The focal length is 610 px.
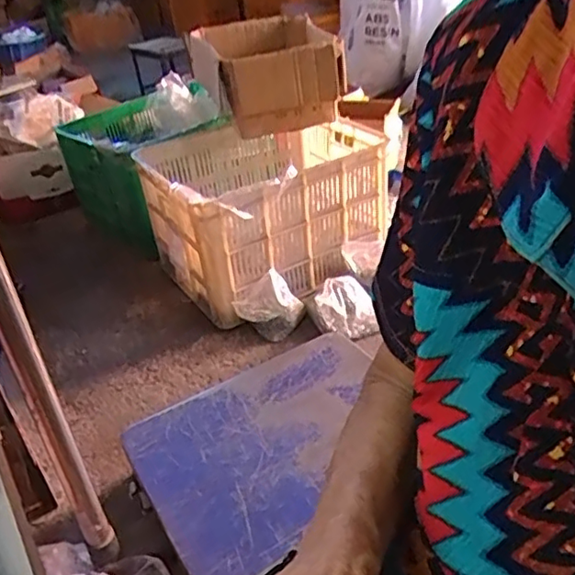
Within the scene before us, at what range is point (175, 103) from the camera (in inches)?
83.61

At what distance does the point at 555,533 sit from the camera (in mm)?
237

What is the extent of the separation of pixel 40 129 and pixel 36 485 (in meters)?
1.75

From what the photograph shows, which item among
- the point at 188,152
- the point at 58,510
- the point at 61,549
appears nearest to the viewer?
the point at 61,549

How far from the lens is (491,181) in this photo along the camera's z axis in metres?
0.22

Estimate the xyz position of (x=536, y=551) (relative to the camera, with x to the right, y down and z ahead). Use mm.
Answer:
(98, 104, 239)

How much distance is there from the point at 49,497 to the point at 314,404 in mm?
567

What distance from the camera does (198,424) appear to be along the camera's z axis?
1.16 m

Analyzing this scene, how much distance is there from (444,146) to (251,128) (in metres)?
1.47

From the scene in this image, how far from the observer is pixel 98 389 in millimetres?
1529

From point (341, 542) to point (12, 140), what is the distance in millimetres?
2563

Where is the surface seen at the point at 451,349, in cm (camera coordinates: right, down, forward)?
(7.5, 2.8, 27.8)

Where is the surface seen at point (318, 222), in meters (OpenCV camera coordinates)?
(0.082, -0.172, 1.611)

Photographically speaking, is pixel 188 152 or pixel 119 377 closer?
pixel 119 377

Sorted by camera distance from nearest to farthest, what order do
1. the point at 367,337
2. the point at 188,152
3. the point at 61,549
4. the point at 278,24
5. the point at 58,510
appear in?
the point at 61,549, the point at 58,510, the point at 367,337, the point at 188,152, the point at 278,24

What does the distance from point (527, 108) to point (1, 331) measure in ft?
2.39

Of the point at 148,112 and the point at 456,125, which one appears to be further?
the point at 148,112

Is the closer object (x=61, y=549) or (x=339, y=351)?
(x=61, y=549)

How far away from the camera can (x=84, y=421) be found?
1.43 m

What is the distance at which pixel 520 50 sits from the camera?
0.22 meters

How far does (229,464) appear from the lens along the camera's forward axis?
108.0cm

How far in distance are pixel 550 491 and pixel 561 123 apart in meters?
0.14

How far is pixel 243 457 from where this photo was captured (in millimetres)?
1087
